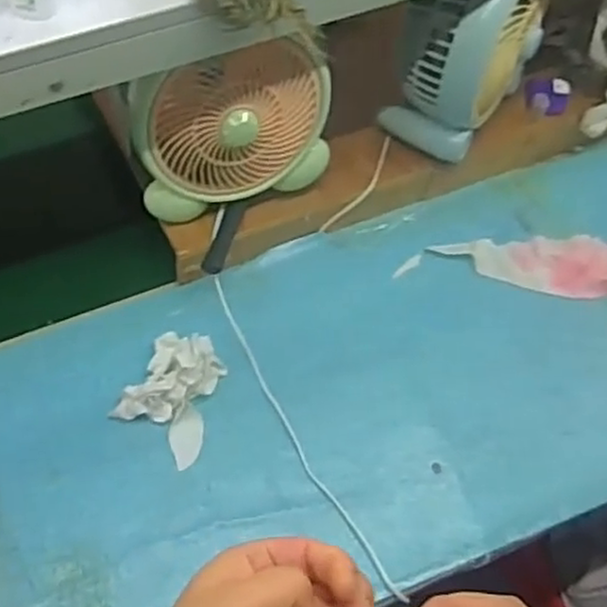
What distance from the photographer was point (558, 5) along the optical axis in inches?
43.78

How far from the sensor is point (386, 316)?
35.51 inches

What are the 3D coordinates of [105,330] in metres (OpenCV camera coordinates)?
(-0.240, 0.035, 0.819)

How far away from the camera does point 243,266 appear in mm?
904

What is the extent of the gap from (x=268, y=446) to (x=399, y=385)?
179mm

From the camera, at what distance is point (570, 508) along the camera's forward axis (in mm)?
806

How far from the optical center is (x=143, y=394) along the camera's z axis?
757 millimetres

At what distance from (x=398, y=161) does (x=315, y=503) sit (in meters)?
0.458

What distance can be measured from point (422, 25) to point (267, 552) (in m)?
0.696

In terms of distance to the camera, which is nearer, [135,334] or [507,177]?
[135,334]

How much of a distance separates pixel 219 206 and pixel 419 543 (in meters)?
0.448

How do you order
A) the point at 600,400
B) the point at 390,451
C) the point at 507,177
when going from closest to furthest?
1. the point at 390,451
2. the point at 600,400
3. the point at 507,177

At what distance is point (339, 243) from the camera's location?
953mm

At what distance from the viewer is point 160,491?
0.731m

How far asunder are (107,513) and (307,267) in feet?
1.308

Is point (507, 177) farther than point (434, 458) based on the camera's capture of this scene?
Yes

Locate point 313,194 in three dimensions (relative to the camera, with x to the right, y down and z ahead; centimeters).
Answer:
(0.5, -12.9, 91.2)

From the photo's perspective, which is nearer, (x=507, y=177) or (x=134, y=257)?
(x=507, y=177)

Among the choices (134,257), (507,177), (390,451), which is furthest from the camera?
(134,257)

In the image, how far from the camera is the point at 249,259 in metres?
0.912

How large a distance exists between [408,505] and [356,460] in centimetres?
7.2

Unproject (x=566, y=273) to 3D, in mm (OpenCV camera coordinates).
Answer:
(317, -29, 968)

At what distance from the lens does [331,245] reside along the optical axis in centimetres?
95.0
